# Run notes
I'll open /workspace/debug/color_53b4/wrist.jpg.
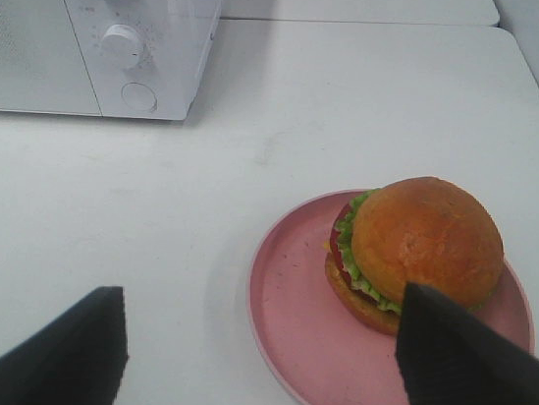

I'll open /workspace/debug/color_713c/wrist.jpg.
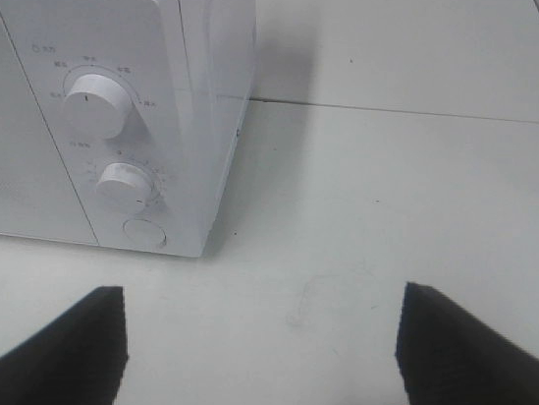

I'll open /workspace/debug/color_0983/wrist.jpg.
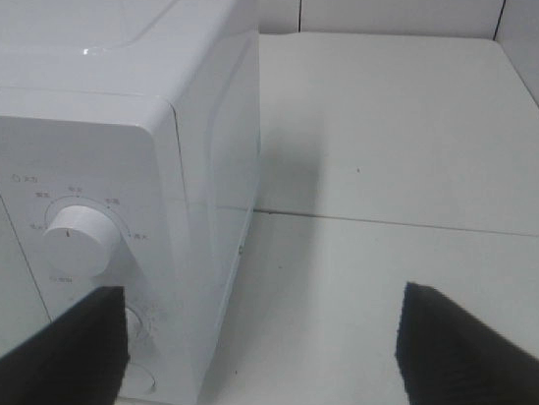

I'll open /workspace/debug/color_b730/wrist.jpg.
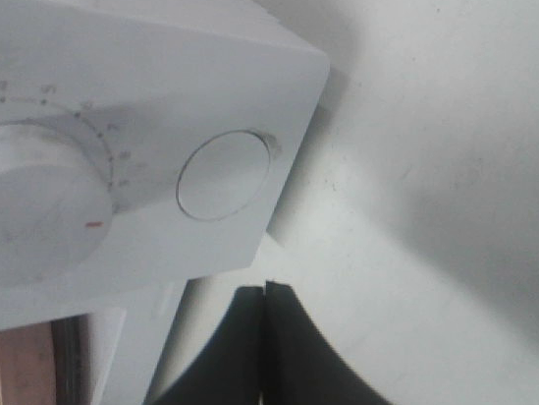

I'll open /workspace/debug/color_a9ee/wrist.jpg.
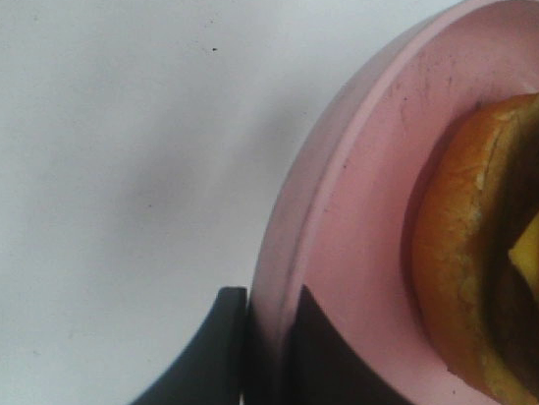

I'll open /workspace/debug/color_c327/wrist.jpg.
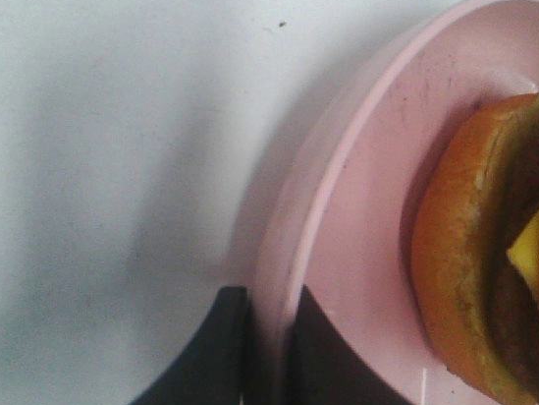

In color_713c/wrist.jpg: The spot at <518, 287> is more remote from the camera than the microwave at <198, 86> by 78mm.
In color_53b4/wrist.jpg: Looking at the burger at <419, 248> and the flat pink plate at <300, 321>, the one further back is the flat pink plate.
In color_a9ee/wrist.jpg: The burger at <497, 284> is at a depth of 135mm.
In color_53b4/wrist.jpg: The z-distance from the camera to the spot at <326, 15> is 690mm.
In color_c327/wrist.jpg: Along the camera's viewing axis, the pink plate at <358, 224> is 147mm out.
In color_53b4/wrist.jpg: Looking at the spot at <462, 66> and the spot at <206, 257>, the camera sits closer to the spot at <206, 257>.
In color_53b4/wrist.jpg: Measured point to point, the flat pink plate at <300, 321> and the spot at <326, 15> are 474mm apart.
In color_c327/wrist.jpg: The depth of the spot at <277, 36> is 150mm.
